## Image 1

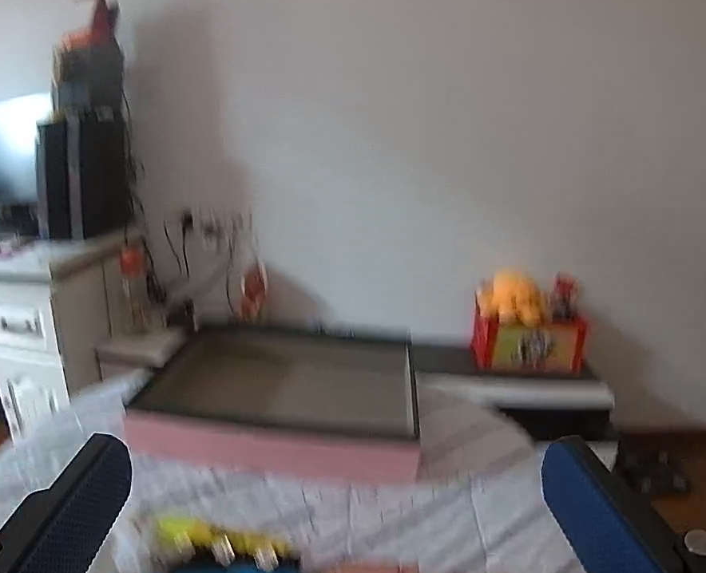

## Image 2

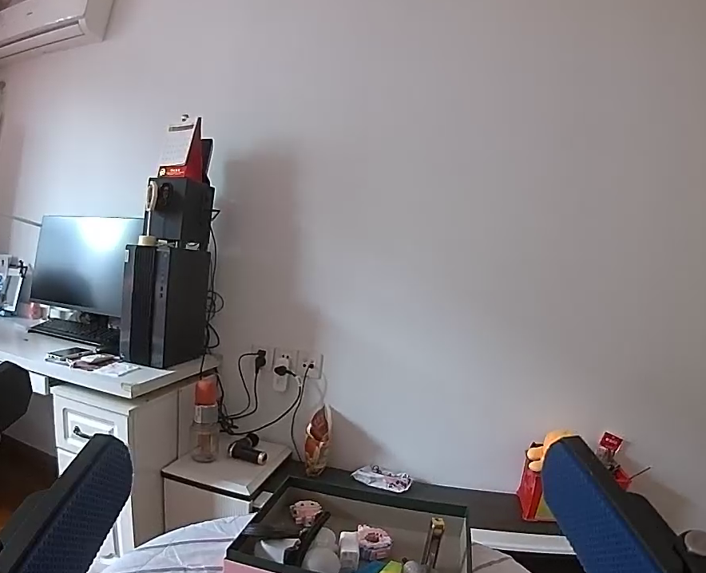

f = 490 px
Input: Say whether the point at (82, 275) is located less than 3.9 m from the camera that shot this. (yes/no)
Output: Yes.
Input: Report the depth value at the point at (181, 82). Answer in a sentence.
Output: It's about 1.78 m away.
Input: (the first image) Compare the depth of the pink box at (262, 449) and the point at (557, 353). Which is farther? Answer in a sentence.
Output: The farther one is the point at (557, 353).
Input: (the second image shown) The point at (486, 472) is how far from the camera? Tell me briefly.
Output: 1.55 m.
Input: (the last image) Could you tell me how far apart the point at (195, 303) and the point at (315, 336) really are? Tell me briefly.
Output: 0.42 m
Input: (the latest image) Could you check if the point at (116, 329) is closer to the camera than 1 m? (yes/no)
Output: No.
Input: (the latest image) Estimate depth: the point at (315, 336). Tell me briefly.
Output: Roughly 1.66 m from the viewpoint.
